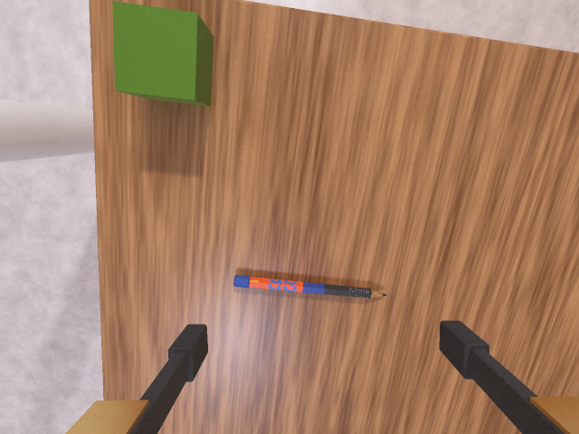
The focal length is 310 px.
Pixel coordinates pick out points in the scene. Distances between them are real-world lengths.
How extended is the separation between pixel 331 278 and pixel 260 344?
0.083 meters

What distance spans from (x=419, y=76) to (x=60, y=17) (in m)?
1.124

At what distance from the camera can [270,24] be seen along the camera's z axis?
19.8 centimetres

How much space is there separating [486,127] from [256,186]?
16.9 cm

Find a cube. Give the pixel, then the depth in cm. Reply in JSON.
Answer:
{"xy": [162, 53], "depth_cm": 16.2}

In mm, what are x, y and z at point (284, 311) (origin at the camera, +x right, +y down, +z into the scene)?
(-4, 77, 253)

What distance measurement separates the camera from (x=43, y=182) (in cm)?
101.6

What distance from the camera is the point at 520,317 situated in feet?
0.861

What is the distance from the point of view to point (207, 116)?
0.211 m

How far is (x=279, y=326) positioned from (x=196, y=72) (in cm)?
19.5

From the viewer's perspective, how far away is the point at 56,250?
1.079 metres

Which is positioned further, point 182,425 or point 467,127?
point 182,425

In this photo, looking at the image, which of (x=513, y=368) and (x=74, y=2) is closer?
(x=513, y=368)

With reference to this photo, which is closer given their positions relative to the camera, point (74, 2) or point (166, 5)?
point (166, 5)

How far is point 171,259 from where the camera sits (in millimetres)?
237

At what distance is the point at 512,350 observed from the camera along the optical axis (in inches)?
10.66

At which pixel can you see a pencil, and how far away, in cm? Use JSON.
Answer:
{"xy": [305, 287], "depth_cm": 23.8}

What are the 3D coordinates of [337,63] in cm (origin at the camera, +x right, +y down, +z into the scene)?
(3.2, -10.1, 20.6)

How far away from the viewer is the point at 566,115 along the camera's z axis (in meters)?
0.220
